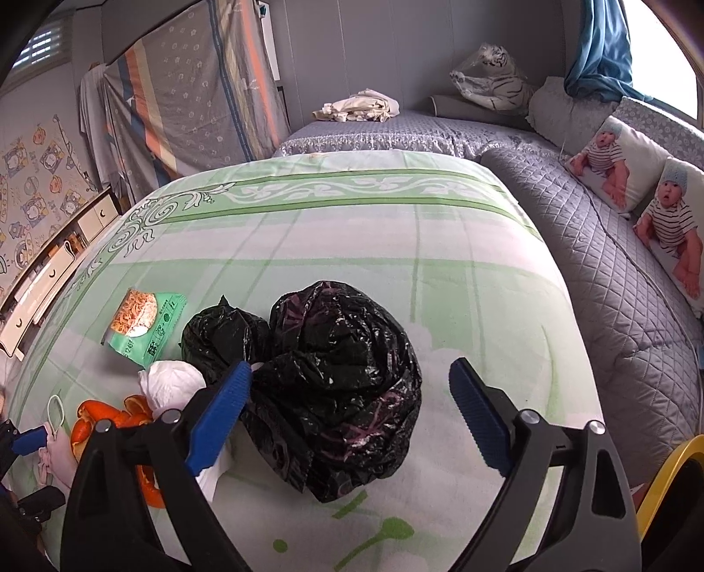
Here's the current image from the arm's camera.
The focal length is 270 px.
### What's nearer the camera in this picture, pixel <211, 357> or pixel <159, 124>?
pixel <211, 357>

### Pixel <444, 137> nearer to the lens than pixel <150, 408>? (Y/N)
N.

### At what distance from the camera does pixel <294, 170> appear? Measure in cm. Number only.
38.3

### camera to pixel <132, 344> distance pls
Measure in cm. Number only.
14.8

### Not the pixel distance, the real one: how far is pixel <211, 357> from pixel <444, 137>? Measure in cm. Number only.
124.0

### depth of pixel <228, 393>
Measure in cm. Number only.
8.5

